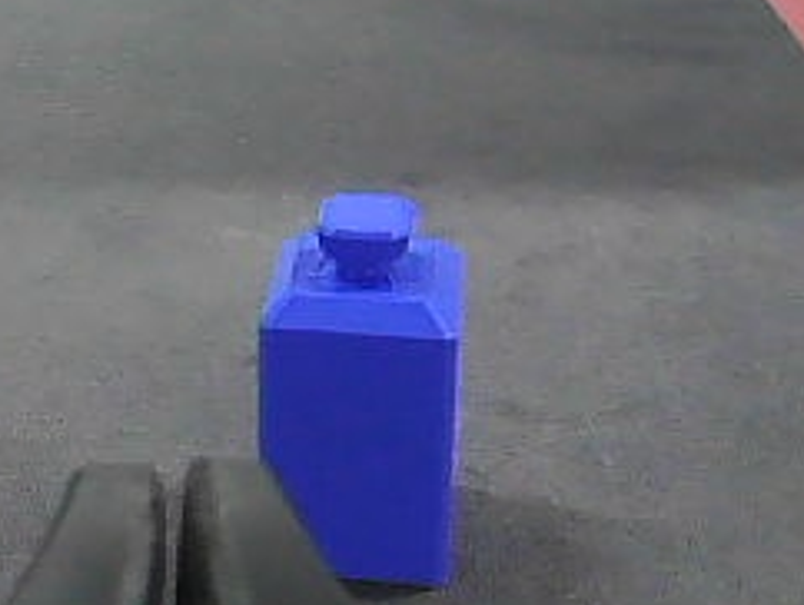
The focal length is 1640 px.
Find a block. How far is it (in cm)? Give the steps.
Location: (367, 400)
Edge pixels: (362, 194), (362, 580)
Size in pixels = 580 - 194 = 386 px
Real size ≈ 9.4 cm
Depth = focal length · real size / size in pixels = 1640 · 9.4 / 386 = 39.9 cm
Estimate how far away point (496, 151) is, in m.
0.657
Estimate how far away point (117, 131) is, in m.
0.686
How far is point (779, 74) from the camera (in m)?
0.725
